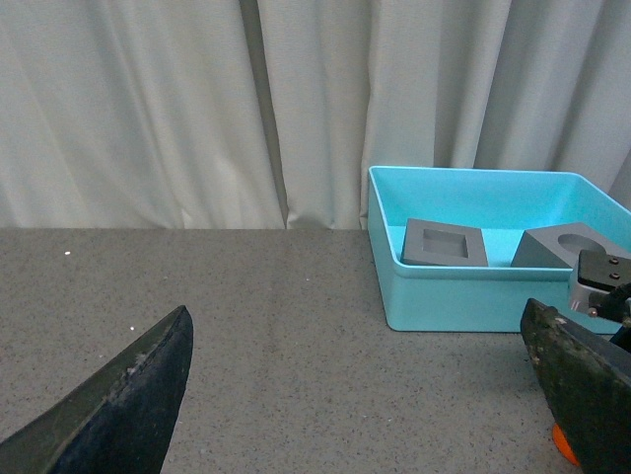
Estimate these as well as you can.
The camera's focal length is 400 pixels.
- Tell me whether the jaws would still fall short of the round-recessed cube at [562, 248] once pushed 200 millimetres along their axis. (Y/N)
- Y
- Work out how far left or right the box at [473, 295] is from the claw. [millimeters] Don't use digits.
- one hundred fifty-six millimetres to the right
- If the gripper moves 100 millimetres in the direction it points, is it still short of the box at [473, 295], or not? (Y/N)
- Y
- Determine whether the square-recessed cube at [445, 244] is within 600 millimetres of the end-effector fingertips. (Y/N)
- Y
